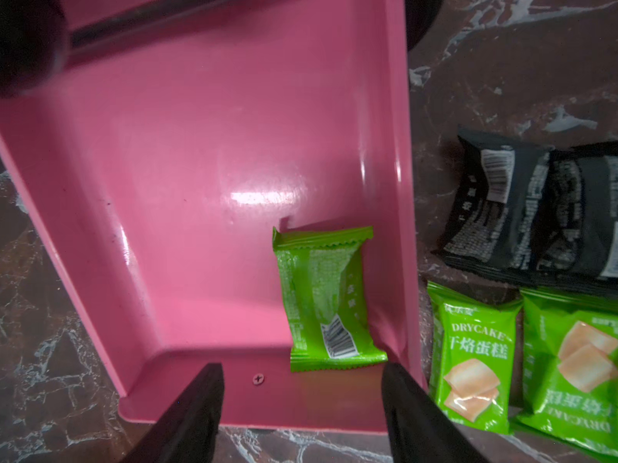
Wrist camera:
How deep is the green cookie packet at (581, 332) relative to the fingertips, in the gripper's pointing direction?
About 4.0 centimetres, forward only.

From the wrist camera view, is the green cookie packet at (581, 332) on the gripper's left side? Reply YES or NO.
NO

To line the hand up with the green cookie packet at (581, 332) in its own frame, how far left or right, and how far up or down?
Shift 15.0 centimetres right and 2.1 centimetres down.

